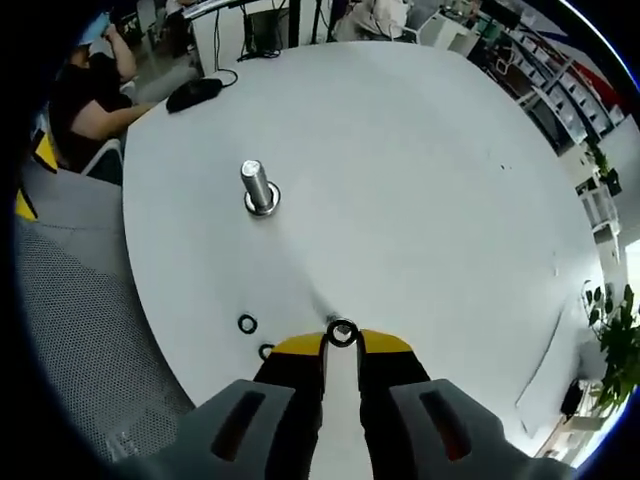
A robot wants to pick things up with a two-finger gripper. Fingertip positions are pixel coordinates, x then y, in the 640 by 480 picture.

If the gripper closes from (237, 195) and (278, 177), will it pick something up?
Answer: Yes

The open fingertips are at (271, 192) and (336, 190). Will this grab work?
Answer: No

